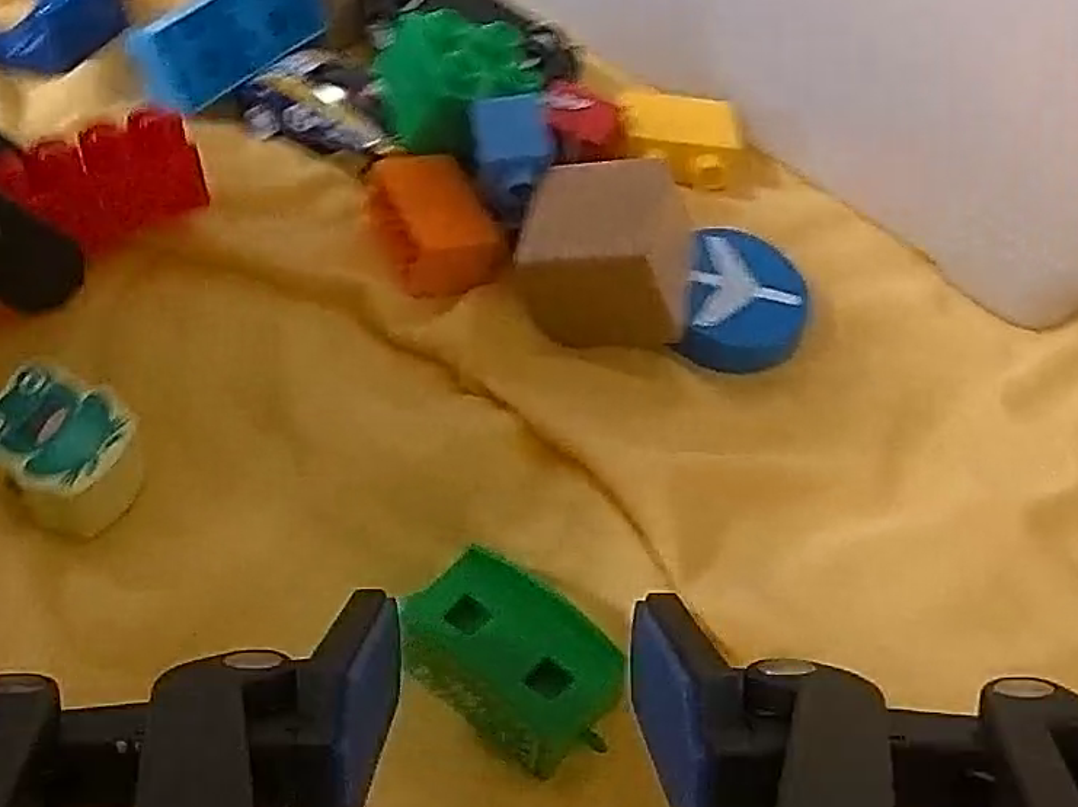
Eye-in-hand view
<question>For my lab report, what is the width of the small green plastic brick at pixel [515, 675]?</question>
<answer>2.6 cm.</answer>
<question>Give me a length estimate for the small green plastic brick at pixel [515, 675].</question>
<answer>3.8 cm.</answer>
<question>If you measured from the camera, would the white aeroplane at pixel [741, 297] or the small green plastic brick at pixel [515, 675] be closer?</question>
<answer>The small green plastic brick.</answer>
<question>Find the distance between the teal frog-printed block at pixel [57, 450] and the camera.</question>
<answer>18.2 cm.</answer>
